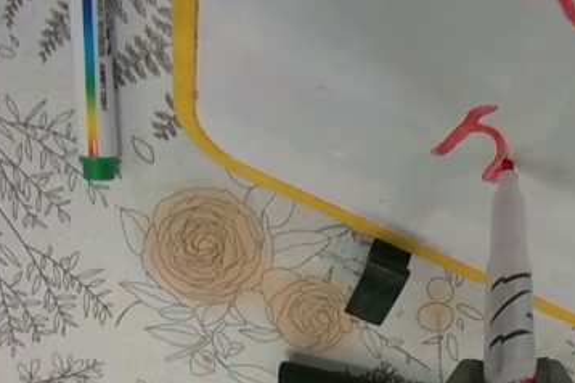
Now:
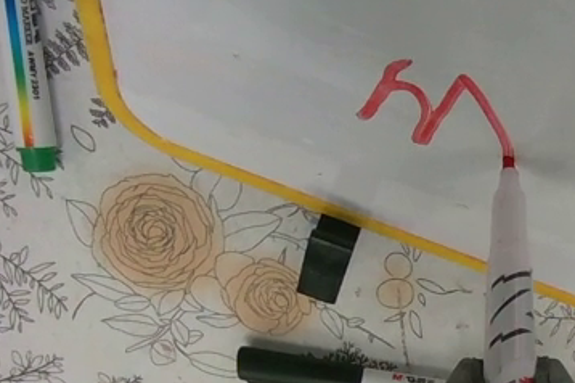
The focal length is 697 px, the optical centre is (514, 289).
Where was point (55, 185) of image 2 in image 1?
[111, 194]
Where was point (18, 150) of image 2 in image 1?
[80, 158]
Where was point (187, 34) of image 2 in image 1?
[276, 65]
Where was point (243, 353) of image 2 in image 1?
[283, 367]
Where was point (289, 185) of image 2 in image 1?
[345, 208]
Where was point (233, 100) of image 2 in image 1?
[309, 128]
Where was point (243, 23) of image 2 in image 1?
[335, 60]
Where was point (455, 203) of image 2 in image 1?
hidden
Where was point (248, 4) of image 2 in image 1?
[344, 43]
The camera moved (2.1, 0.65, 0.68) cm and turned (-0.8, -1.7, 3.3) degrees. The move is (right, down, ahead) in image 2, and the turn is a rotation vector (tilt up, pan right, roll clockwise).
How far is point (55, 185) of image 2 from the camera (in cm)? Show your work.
Same point in image 1: (111, 194)
Lens distortion: too large to triangulate
Depth by eye ≈ 21.9 cm
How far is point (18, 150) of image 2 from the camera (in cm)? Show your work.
Same point in image 1: (80, 158)
Lens distortion: too large to triangulate
Depth by eye ≈ 20.7 cm
